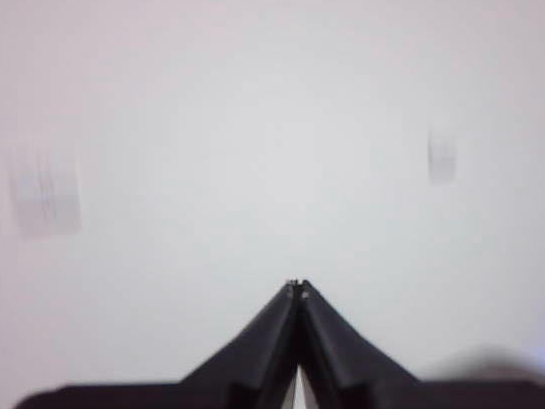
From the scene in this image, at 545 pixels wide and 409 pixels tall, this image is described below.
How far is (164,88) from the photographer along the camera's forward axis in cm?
76.6

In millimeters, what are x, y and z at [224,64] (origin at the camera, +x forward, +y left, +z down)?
(806, 84, -247)

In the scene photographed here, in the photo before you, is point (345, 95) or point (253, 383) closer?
point (253, 383)

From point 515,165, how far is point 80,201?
964mm

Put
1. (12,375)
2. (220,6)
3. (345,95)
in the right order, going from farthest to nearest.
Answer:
(345,95), (220,6), (12,375)

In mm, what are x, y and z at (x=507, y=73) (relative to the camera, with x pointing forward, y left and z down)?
(1034, -547, -305)

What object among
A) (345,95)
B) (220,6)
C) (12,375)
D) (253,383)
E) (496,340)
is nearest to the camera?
(253,383)

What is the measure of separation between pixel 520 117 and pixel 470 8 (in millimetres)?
285

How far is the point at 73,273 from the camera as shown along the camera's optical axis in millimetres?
717

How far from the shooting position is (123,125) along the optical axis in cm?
74.2

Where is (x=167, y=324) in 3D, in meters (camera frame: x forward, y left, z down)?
(0.773, 0.175, 0.201)

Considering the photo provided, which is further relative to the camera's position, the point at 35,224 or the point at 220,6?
the point at 220,6

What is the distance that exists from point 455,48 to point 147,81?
0.66 metres

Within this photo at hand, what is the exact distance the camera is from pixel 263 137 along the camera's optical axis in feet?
2.75

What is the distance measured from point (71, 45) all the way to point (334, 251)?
576 millimetres

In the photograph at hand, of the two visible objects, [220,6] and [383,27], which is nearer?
[220,6]

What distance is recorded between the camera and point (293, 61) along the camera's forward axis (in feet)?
2.81

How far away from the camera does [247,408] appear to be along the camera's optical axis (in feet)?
0.22

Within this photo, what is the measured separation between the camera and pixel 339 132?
0.90 metres

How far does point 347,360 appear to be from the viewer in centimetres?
8.5

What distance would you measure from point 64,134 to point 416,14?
72.1 centimetres

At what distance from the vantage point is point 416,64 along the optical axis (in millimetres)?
953

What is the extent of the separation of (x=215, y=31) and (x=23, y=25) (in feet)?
0.94
